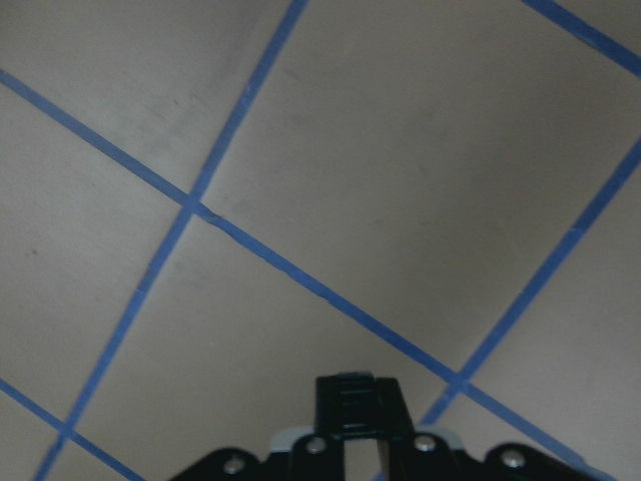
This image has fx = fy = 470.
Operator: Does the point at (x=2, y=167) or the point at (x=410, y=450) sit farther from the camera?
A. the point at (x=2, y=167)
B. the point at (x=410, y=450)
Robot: A.
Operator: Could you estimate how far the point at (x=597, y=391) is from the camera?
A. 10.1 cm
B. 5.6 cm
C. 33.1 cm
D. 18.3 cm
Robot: C.
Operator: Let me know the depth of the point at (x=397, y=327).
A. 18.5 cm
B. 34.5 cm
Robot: B.
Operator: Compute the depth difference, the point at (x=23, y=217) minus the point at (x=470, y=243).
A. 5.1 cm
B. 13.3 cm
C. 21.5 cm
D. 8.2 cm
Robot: A.
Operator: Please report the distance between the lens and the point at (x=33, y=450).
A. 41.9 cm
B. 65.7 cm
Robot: A.
